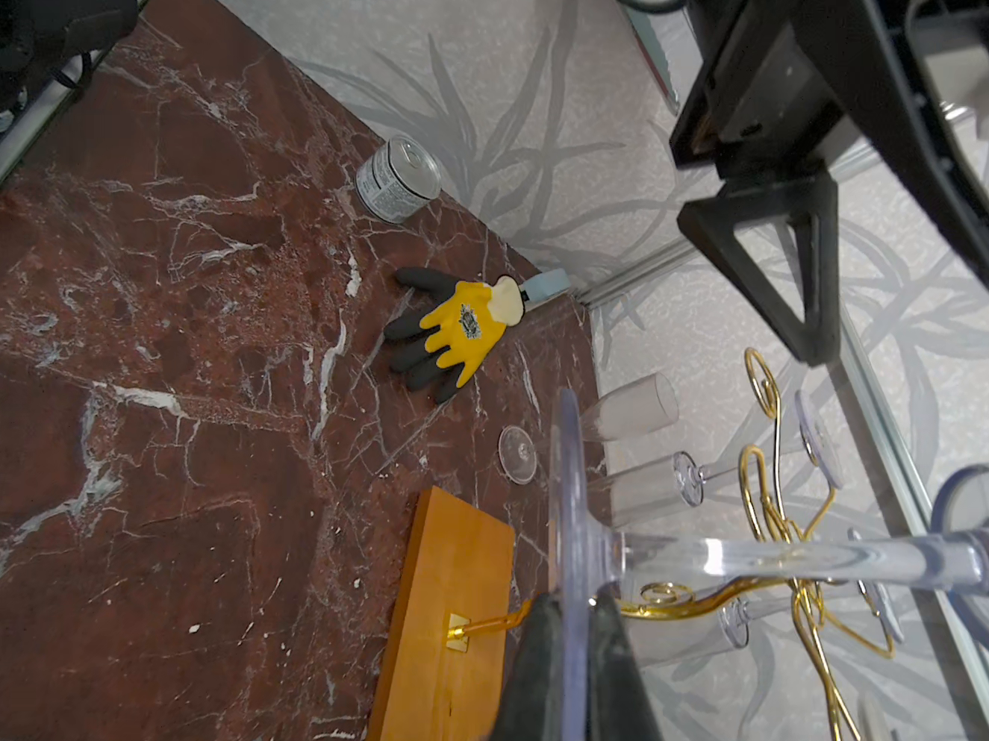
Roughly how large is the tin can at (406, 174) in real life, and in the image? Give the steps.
True size ≈ 9.3 cm
Opposite edges: (370, 209), (429, 153)
Size in pixels = sqrt((429 - 370)^2 + (209 - 153)^2) = 81 px
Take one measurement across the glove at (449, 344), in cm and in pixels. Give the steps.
True size ≈ 14.6 cm
Opposite edges: (444, 401), (457, 277)
Size in pixels = sqrt((457 - 444)^2 + (401 - 277)^2) = 125 px
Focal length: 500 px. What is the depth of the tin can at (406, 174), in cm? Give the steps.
Depth = focal length * true size / size in pixels = 500 * 9.3 / 81 = 57.4 cm
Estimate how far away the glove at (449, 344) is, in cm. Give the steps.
Depth = focal length * true size / size in pixels = 500 * 14.6 / 125 = 58.4 cm
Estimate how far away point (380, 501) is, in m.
0.453
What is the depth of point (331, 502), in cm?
41.6
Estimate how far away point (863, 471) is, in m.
0.626
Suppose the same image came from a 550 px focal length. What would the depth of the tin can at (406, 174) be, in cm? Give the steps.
Depth = focal length * true size / size in pixels = 550 * 9.3 / 81 = 63.1 cm
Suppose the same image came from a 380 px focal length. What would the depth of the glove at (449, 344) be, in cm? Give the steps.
Depth = focal length * true size / size in pixels = 380 * 14.6 / 125 = 44.4 cm
